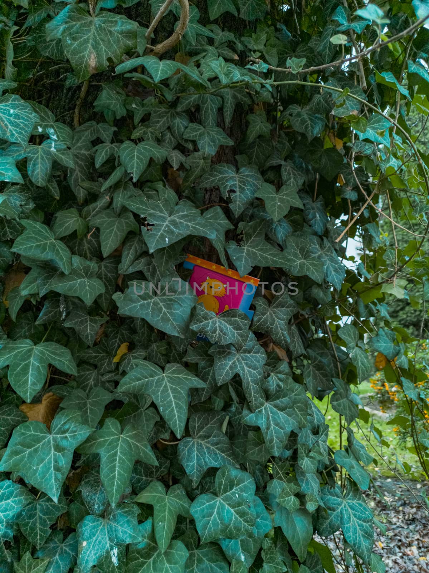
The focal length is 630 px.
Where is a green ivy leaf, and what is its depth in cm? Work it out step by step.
Location: (169, 222)
Opposite edges: (122, 203), (215, 231)
Size in the image = √((215 − 122)² + (231 − 203)²) = 97 px
Actual size ≈ 10.5 cm
Depth = focal length × actual size ÷ size in the image = 630 × 10.5 ÷ 97 = 68.2 cm
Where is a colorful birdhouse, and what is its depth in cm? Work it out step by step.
Location: (220, 286)
Opposite edges: (184, 266), (250, 302)
Size in the image = √((250 − 184)² + (302 − 266)²) = 75 px
Actual size ≈ 8.8 cm
Depth = focal length × actual size ÷ size in the image = 630 × 8.8 ÷ 75 = 73.9 cm
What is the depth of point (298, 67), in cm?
67.1
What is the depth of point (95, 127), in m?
0.728
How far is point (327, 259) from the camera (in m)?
0.768
